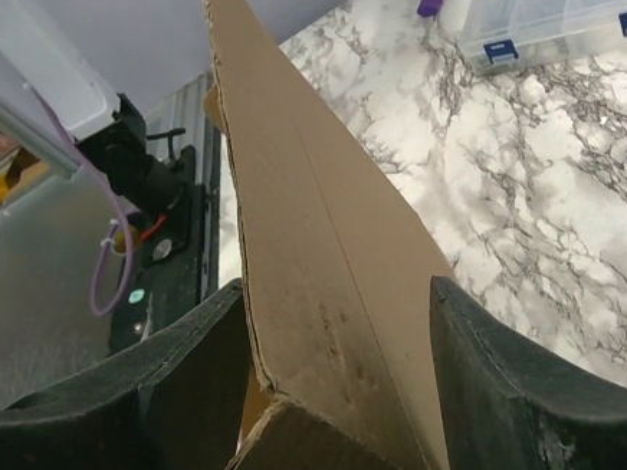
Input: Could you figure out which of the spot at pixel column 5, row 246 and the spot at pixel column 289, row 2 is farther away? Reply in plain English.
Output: Farther: the spot at pixel column 5, row 246
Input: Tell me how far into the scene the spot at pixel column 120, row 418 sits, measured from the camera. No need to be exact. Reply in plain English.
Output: I'd estimate 7 cm.
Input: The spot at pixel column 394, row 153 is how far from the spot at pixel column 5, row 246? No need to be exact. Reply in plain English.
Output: Roughly 76 cm in a straight line.
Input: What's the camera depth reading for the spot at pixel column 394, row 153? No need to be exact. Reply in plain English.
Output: About 56 cm from the camera.
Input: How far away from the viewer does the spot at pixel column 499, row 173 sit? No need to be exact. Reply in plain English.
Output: 47 cm from the camera.
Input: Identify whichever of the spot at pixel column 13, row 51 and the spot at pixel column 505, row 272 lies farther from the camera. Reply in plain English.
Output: The spot at pixel column 13, row 51, by depth.
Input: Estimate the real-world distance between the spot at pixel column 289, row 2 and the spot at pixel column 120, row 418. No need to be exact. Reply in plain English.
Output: My estimate is 88 cm.
